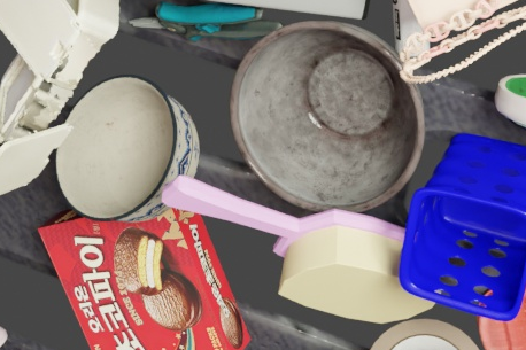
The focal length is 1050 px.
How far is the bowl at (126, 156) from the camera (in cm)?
82.9
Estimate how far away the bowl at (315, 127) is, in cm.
77.3
